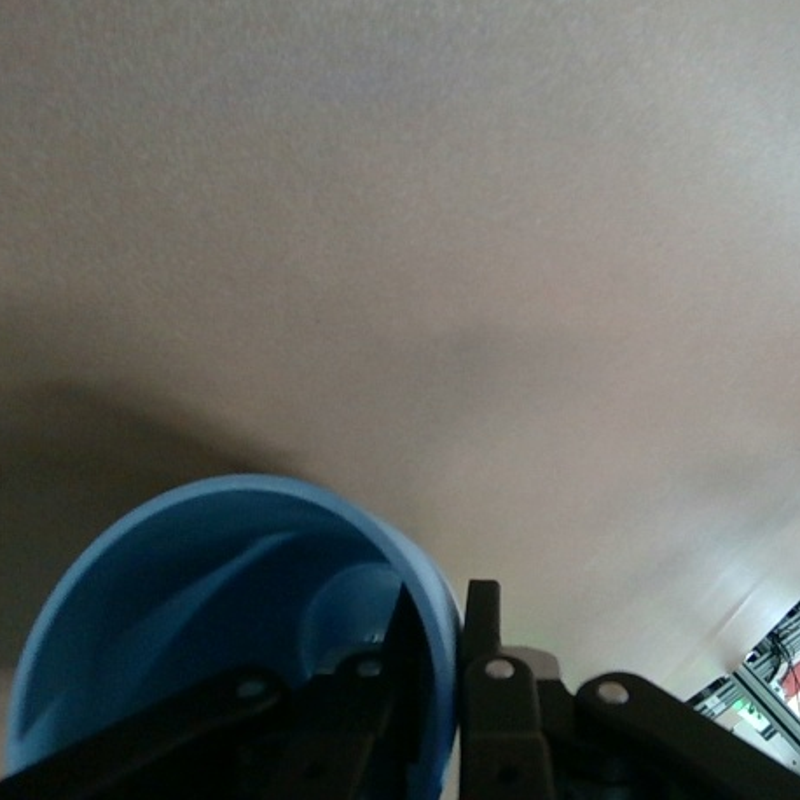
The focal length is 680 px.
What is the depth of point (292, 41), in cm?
11.0
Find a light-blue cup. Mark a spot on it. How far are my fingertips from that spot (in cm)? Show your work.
Where the fingertips would meet: pixel (450, 644), depth ~ 16.4 cm
Light-blue cup: pixel (245, 568), depth ~ 17.8 cm
Forward = object depth - fingertip depth = 17.8 - 16.4 = 1.4 cm
Right of the fingertips ~ -5.5 cm
Down from the fingertips ~ -1.5 cm
Straight-line distance = sqrt(forward**2 + right**2 + down**2) = sqrt(1.4**2 + (-5.5)**2 + (-1.5)**2) = 5.9 cm
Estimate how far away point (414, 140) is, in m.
0.137
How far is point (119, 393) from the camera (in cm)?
13.2
